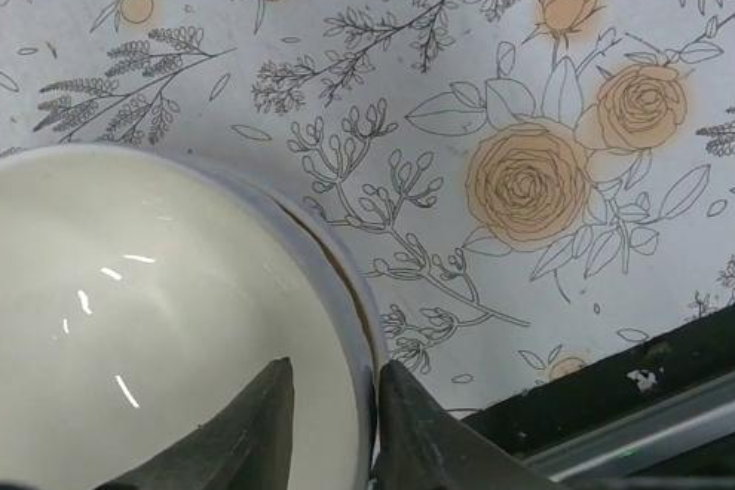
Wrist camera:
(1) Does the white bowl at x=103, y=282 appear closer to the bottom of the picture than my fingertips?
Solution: no
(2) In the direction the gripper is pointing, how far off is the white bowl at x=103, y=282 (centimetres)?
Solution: 2.4 cm
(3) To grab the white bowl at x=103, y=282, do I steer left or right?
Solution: left
